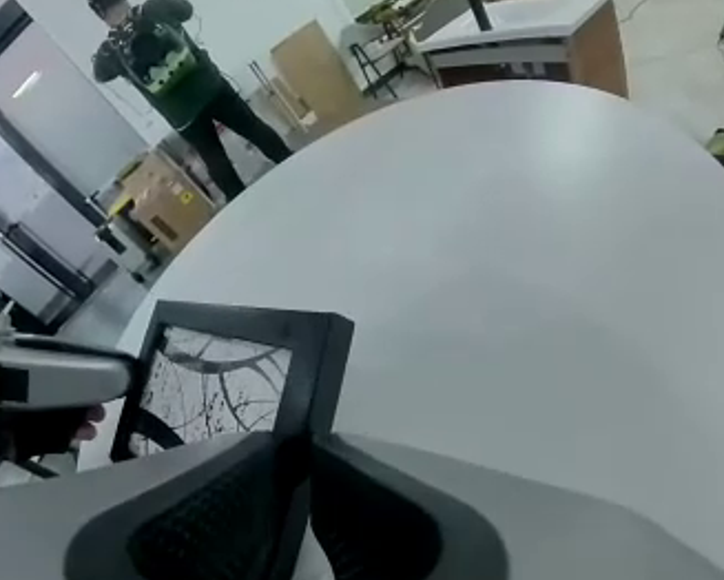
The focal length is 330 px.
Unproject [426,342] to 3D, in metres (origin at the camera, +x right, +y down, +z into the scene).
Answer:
(0.033, 0.026, 0.172)

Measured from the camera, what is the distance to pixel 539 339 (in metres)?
0.145

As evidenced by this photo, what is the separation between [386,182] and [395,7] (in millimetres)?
3708

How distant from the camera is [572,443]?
0.117 meters

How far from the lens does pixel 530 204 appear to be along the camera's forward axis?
0.604 feet

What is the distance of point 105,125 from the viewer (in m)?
2.397

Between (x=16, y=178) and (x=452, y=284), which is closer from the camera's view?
(x=452, y=284)

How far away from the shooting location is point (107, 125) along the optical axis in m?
2.407

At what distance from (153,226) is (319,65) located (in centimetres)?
226.7

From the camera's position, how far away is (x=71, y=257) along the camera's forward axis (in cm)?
276.5

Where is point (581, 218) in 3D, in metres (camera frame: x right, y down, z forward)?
(0.114, -0.035, 0.162)

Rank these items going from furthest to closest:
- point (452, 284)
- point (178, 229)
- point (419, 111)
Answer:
point (178, 229)
point (419, 111)
point (452, 284)

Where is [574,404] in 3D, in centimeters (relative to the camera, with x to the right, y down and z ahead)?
(8.5, 4.5, 12.4)

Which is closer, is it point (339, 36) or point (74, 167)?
point (74, 167)

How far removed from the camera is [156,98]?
1.463 metres

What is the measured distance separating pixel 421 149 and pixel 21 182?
13.058ft

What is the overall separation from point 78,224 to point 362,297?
3883 mm

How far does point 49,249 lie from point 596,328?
13.728 ft

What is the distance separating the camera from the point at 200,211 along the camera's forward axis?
2.443 m

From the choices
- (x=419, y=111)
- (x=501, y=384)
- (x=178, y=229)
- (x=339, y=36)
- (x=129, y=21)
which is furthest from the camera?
(x=339, y=36)

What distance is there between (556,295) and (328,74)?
3626 mm

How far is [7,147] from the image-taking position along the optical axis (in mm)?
1944

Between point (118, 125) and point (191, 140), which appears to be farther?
point (118, 125)
